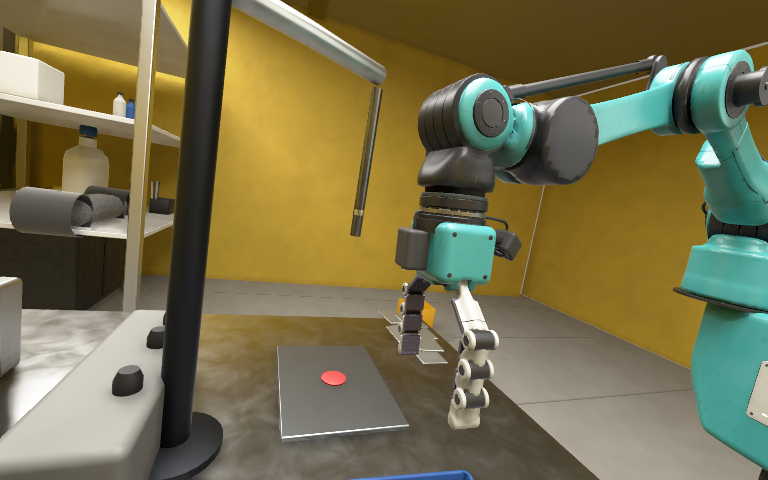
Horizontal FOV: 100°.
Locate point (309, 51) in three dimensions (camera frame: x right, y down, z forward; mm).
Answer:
(-835, -2112, 3637)

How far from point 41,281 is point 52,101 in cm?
122.7

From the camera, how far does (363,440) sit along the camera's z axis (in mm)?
458

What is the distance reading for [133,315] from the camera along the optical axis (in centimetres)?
50.3

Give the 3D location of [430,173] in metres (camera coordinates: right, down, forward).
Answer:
(0.041, -0.058, 0.284)

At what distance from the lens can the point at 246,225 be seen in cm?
372.5

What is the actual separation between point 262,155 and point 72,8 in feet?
5.874

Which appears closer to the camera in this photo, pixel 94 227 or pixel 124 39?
pixel 94 227

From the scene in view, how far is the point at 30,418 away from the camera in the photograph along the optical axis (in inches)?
11.21

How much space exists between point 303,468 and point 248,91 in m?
3.884

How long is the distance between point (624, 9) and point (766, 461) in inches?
138.41

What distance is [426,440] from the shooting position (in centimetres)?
47.8

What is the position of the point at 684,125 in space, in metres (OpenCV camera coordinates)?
(0.422, -0.161, 0.456)

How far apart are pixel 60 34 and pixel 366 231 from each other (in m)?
3.223

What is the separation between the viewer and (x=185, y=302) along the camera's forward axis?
35.6 centimetres

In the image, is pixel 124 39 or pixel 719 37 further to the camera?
pixel 719 37

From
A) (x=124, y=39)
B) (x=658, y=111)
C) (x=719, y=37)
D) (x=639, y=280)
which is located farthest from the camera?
(x=639, y=280)

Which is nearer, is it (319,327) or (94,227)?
(319,327)

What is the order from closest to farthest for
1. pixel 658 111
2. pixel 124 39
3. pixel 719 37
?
pixel 658 111, pixel 124 39, pixel 719 37

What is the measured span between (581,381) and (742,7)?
318.9 cm

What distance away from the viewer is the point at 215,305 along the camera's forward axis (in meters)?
2.965

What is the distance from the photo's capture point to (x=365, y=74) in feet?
1.596

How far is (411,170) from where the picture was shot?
14.023ft
